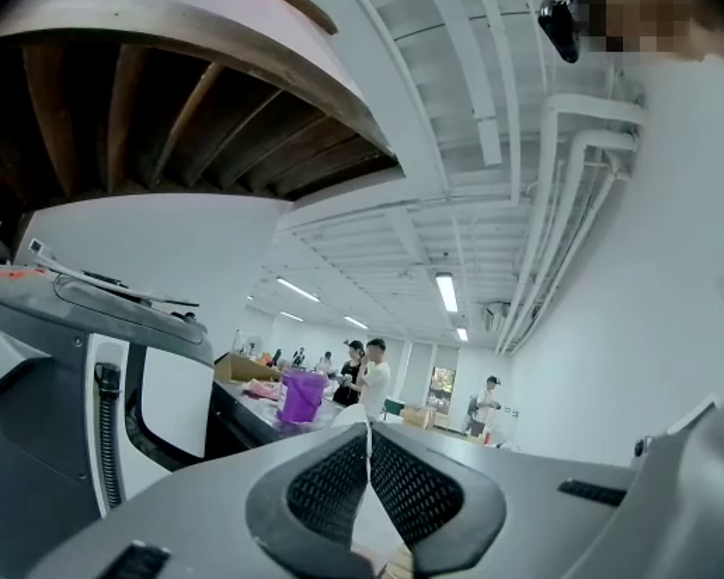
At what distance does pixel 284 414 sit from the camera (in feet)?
1.992

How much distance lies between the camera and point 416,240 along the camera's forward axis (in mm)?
2340

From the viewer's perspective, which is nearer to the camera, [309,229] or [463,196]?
[463,196]

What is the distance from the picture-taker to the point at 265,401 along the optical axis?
732mm

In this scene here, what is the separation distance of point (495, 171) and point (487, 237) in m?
0.997

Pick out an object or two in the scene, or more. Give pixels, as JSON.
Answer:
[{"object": "thin spoon handle", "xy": [368, 452]}]

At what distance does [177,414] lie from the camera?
35.2 centimetres

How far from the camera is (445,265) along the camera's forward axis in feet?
7.912

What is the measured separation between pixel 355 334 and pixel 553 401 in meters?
4.709

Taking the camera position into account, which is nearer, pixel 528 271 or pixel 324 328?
pixel 528 271

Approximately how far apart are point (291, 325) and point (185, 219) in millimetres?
4407

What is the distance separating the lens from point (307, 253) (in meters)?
3.365

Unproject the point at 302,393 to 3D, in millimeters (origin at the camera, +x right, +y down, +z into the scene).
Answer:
(-197, 337, 626)

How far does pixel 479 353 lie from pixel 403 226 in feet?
13.062

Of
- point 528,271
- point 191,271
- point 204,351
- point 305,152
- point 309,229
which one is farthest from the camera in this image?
point 309,229

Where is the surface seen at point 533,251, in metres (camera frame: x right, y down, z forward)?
(1.384, -0.346, 1.452)

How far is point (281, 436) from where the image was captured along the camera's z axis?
483 millimetres

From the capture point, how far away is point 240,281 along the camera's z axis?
72.36 inches
